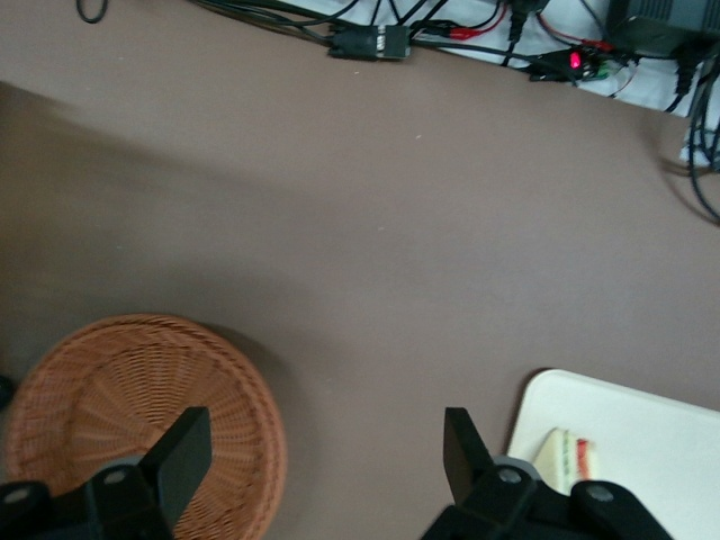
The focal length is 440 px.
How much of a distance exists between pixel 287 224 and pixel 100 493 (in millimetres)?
414

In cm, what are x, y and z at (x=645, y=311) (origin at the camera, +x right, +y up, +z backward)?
(32.4, -4.0, -49.8)

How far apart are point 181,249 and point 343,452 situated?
0.299 metres

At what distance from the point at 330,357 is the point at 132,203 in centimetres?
28.8

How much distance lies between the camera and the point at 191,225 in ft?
1.637

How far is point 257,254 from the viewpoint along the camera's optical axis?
49.9cm

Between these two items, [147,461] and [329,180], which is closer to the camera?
[147,461]

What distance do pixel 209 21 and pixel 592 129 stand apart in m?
0.455

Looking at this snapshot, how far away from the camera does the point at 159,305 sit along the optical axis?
0.500 meters

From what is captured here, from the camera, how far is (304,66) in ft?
1.631

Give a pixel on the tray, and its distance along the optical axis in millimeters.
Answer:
(640, 428), 498 millimeters

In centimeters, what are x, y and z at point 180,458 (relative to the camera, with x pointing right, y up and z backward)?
(-5.3, -5.3, -12.6)

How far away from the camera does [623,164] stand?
0.497 metres

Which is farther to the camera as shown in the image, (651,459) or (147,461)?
(651,459)

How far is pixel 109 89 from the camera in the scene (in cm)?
49.8

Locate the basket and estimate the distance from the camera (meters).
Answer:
(114, 394), 0.488 meters

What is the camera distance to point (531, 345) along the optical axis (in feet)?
1.638

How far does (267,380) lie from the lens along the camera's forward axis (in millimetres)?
500
